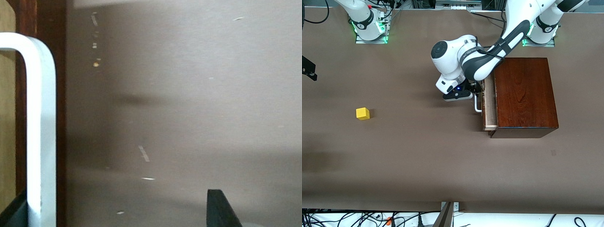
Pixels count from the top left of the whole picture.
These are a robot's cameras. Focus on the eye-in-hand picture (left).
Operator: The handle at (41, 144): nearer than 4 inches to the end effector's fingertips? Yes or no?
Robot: yes
